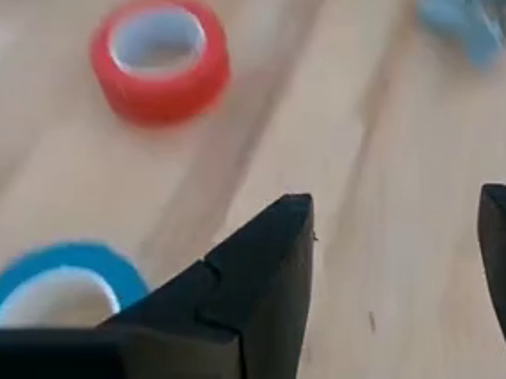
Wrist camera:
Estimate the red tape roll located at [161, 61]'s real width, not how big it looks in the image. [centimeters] 6 centimeters
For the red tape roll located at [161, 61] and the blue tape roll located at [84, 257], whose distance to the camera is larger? the red tape roll
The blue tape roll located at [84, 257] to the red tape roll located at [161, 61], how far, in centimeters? 11 centimeters
